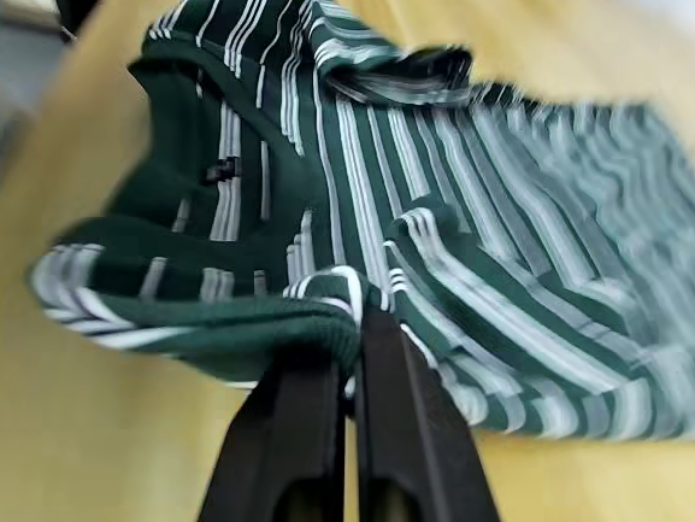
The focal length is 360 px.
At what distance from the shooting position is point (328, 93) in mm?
248

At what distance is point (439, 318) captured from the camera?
150 millimetres

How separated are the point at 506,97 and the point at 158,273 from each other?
28.8cm

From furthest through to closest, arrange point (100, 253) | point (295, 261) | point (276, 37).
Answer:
point (276, 37)
point (295, 261)
point (100, 253)

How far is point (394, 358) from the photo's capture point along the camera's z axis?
6.8cm

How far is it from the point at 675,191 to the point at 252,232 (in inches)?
12.34

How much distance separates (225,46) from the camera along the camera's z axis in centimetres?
23.0

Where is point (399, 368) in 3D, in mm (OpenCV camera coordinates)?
(10, 20, 66)

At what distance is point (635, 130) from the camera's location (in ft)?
1.025

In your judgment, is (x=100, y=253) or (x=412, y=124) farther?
(x=412, y=124)

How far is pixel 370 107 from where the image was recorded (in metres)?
0.248

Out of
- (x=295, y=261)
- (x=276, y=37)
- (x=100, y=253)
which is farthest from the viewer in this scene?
(x=276, y=37)

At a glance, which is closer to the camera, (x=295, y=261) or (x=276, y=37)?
(x=295, y=261)

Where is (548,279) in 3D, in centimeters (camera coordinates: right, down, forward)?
(9.9, 0.9, 17.9)

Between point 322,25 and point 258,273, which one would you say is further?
point 322,25

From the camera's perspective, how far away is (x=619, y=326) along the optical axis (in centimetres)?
16.9

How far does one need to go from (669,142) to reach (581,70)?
164 mm

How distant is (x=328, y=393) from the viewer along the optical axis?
0.203ft

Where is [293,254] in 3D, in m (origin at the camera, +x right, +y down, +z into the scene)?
(-0.023, -0.002, 0.153)

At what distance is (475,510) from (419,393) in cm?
1.8

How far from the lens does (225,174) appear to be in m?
0.172

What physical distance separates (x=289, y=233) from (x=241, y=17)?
0.529 feet
